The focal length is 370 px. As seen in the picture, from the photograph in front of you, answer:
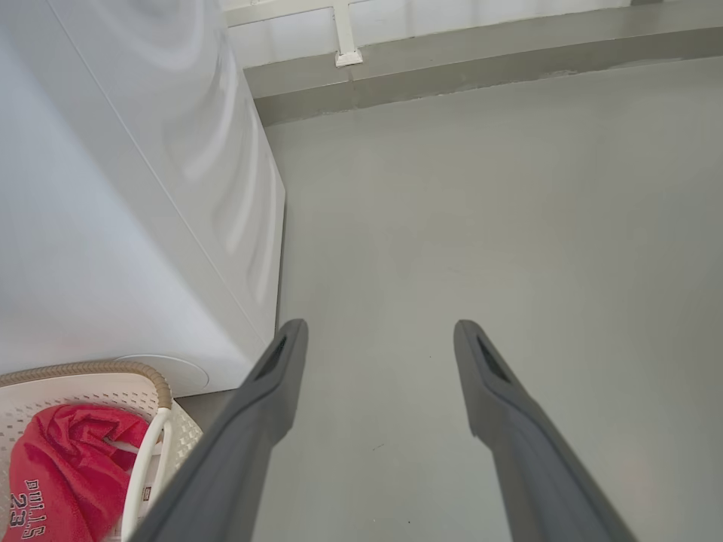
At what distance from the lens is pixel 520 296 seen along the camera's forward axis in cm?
49.0

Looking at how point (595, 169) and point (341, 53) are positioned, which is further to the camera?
point (341, 53)

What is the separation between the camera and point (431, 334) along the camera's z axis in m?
0.476

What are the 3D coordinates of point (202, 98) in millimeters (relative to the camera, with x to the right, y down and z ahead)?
(-166, -180, 385)

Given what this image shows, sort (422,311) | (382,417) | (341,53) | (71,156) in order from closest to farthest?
(71,156) < (382,417) < (422,311) < (341,53)

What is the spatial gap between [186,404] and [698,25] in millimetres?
1282

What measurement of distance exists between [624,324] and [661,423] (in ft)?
0.388

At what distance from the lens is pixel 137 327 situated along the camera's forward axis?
33.8 centimetres

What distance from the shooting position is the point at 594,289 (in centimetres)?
48.0

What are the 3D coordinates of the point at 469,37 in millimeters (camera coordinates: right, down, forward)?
(273, -594, 925)

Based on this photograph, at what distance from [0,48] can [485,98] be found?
846 millimetres

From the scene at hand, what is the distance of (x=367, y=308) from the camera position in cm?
51.9

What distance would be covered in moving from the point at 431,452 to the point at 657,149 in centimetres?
65.2

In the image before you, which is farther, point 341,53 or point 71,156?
point 341,53

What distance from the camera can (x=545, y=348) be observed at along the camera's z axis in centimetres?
43.9

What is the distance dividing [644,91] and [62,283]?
3.363 feet

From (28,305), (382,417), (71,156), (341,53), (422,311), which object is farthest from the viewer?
(341,53)

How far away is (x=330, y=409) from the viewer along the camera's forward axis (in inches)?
17.16

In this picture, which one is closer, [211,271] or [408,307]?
[211,271]

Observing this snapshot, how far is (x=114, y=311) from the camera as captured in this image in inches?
12.51

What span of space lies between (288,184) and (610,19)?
2.918ft

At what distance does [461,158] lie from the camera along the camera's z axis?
0.702m

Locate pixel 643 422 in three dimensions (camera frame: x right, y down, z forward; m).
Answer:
(0.291, 0.157, 0.371)
